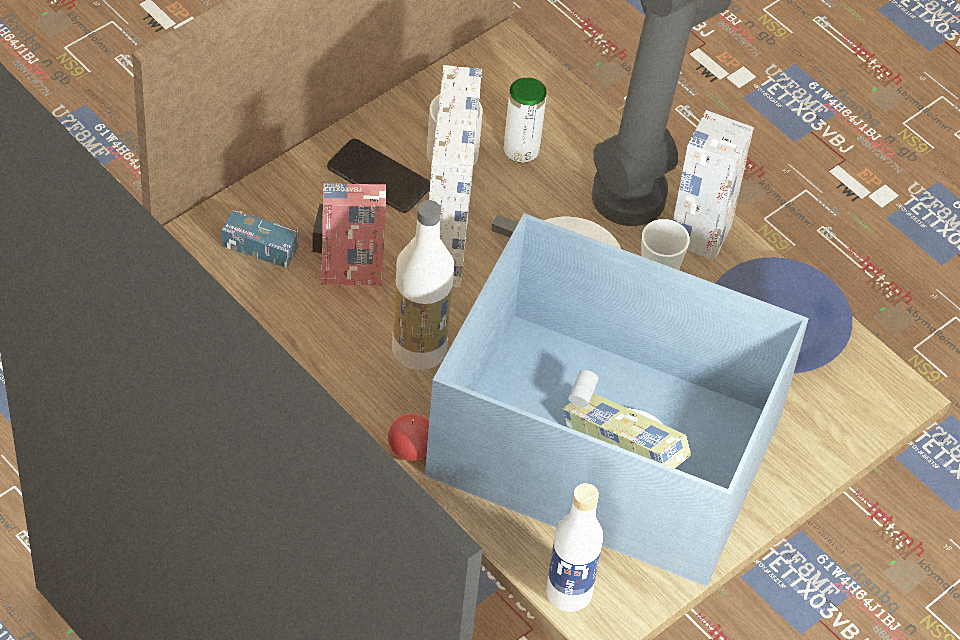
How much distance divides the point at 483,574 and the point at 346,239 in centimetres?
85.4

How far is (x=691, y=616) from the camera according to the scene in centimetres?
408.1

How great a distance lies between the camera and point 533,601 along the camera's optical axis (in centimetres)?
325.0

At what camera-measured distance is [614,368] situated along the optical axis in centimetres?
347.6

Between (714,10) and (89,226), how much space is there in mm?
902

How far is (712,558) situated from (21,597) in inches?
51.53

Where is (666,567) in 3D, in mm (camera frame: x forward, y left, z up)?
(3283, -242, -321)

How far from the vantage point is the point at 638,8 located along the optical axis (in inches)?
192.40

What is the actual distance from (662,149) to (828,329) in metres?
0.343

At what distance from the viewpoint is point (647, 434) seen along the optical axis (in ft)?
10.765

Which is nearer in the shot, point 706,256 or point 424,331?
point 424,331

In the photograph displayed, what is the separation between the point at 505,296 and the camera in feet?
11.172

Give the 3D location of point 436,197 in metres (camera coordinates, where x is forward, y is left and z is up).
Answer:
(3.393, 0.058, 0.164)

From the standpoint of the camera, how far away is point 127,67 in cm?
471.4

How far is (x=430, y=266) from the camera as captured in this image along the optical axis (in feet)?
10.808

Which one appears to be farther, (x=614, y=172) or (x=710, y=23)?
(x=710, y=23)

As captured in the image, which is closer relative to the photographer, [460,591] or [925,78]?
[460,591]

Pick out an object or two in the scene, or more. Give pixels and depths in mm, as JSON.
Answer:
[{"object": "phone", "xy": [379, 170], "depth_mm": 3655}, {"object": "block", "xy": [504, 226], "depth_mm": 3597}]
